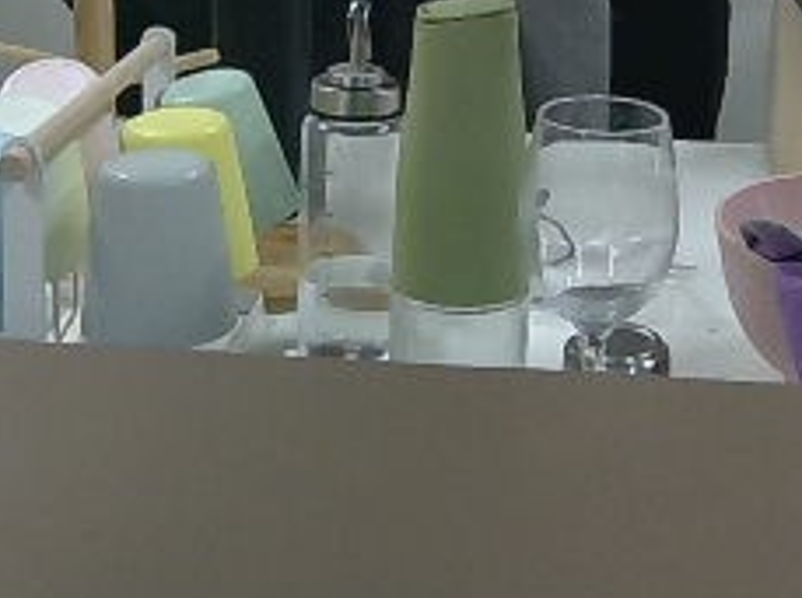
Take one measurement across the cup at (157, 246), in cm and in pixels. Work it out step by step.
Actual span ≈ 6.3 cm
Edges: (92, 246), (229, 246)
Apparent span = 229 - 92 = 137 px
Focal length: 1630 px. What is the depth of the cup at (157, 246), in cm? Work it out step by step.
Depth = focal length · actual span / apparent span = 1630 · 6.3 / 137 = 75.0 cm
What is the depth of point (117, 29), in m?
1.38
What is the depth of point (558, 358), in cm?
83.6
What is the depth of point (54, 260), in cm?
82.4
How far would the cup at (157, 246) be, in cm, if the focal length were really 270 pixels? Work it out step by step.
Depth = focal length · actual span / apparent span = 270 · 6.3 / 137 = 12.4 cm
